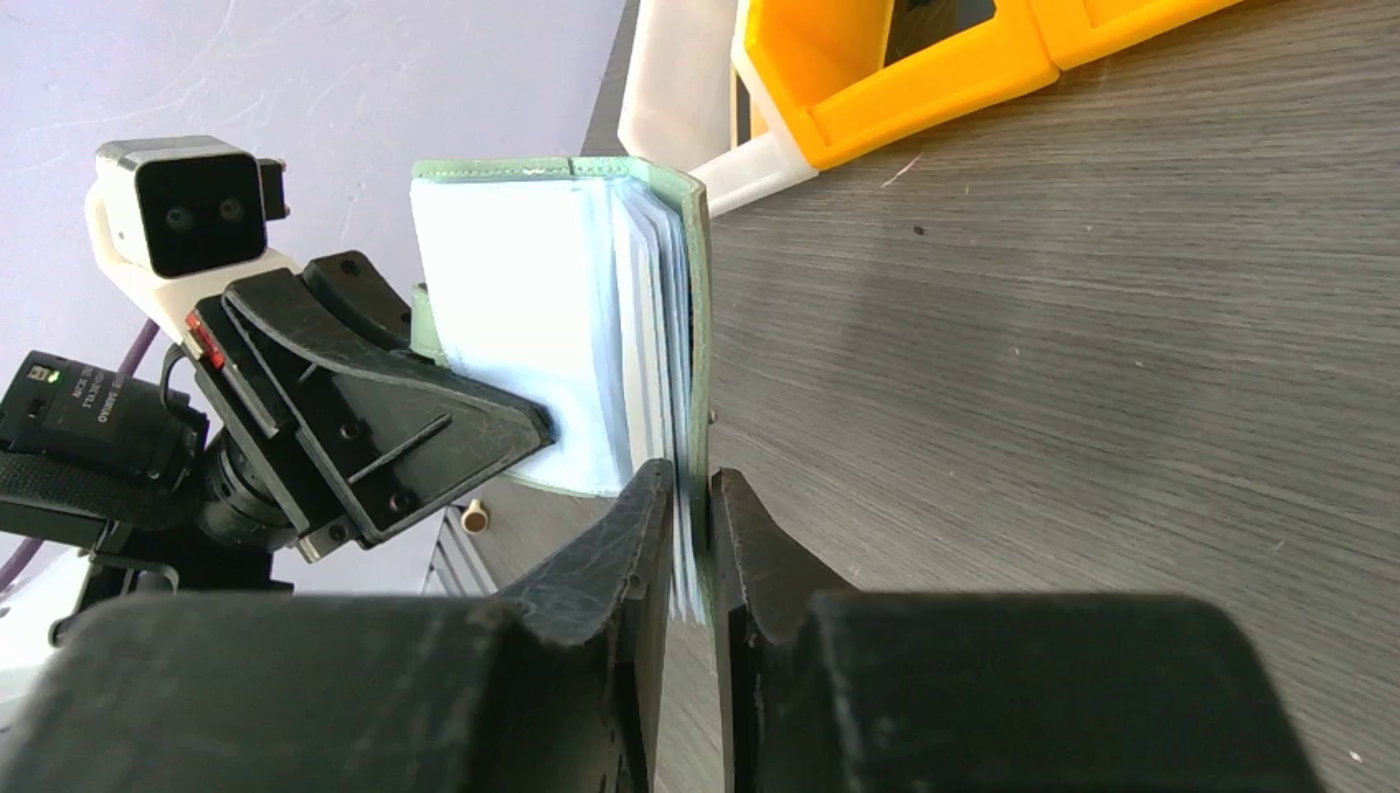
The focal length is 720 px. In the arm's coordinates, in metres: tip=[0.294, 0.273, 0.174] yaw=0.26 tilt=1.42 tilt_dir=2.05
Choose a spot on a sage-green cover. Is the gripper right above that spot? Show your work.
Sage-green cover: at (672, 185)
Where the gripper would land: (1078, 567)
Offset right in the image ≈ 0.003 m
Offset up in the image ≈ 0.072 m
Image right, in the arm's axes = (cos(yaw), sin(yaw)) = (cos(0.26), sin(0.26)) = (0.966, 0.257)
Image up, in the arm's axes = (-sin(yaw), cos(yaw)) = (-0.257, 0.966)
Move = offset right * image right + offset up * image up = 0.003 * (0.966, 0.257) + 0.072 * (-0.257, 0.966) = (-0.016, 0.070) m
Target = tip + move = (0.294, 0.273) + (-0.016, 0.070) = (0.278, 0.343) m
Distance to move = sqrt((-0.016)^2 + 0.070^2) = 0.072 m
Lined up (within 0.02 m)? 0.072 >= 0.02, so no
